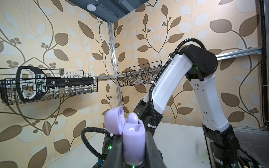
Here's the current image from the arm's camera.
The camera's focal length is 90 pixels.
(1) Compute the depth of the lavender charging case at column 133, row 139 in camera coordinates.
Solution: 2.9 inches
(2) Quick one: depth of the surface at column 93, row 122?
Solution: 29.8 inches
(3) Find the depth of the surface at column 217, row 89.
Solution: 23.6 inches
(4) From where this photo was taken, how far away is the surface at column 178, row 9?
Solution: 26.2 inches
(5) If you measured from the camera, would the surface at column 37, row 36 or the surface at column 136, row 136 be closer?
Solution: the surface at column 136, row 136
(6) the surface at column 139, row 61 vs the surface at column 30, row 161, which is further away
Solution: the surface at column 139, row 61
(7) need distance the surface at column 37, row 36 to the surface at column 136, row 136
Solution: 29.9 inches
